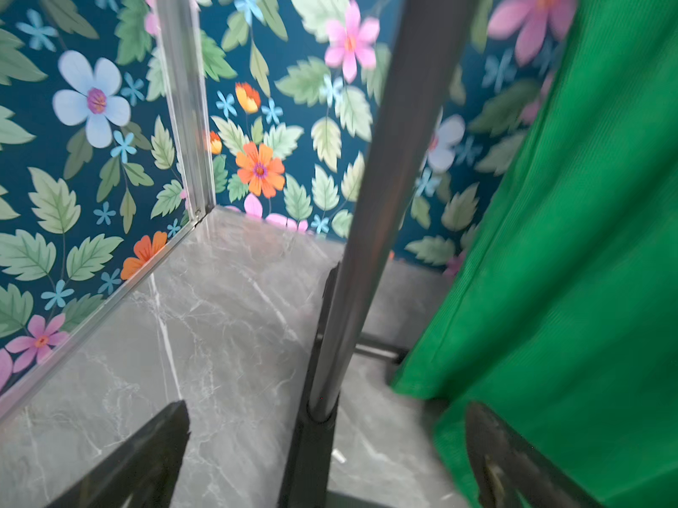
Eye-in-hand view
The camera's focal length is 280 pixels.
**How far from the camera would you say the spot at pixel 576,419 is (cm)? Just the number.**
17.4

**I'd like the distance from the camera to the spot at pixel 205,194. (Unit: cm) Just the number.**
50.2

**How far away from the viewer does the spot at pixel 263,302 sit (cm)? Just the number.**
37.5

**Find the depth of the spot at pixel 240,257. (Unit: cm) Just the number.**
42.6

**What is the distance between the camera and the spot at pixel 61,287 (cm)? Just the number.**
33.1

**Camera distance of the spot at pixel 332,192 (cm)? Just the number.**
46.9

